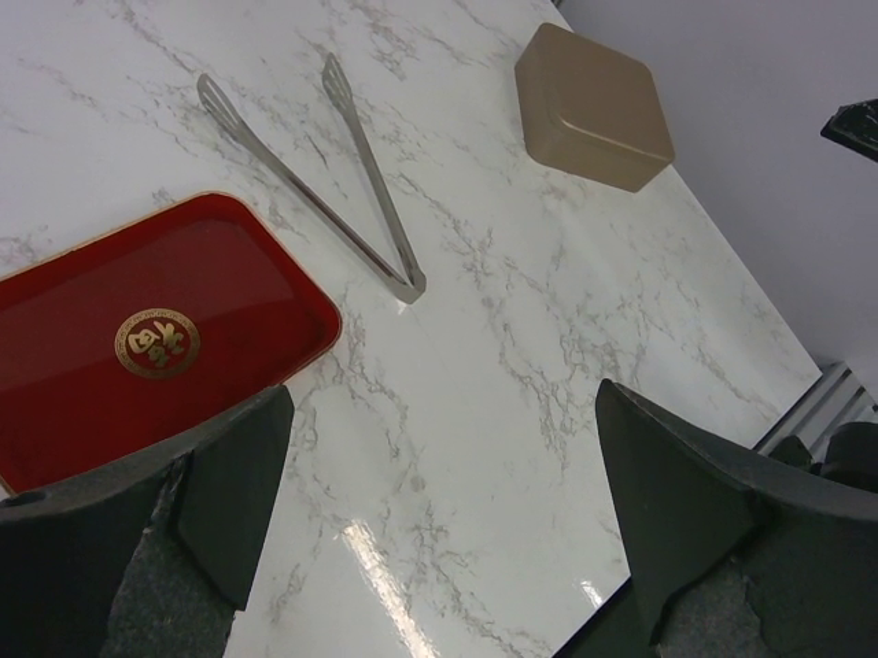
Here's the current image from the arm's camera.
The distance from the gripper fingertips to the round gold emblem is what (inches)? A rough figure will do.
13 inches.
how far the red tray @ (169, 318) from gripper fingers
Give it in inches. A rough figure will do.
13 inches.
